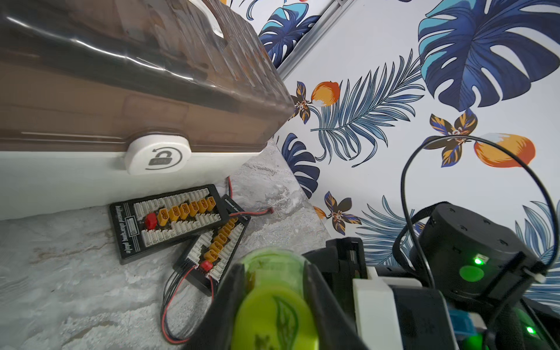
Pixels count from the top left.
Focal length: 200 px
### Planning a pinch grasp on the black connector board at [156, 221]: how wide is it in m?
about 0.070 m

### From the camera, how far is the black connector board at [156, 221] in m?
about 0.252 m

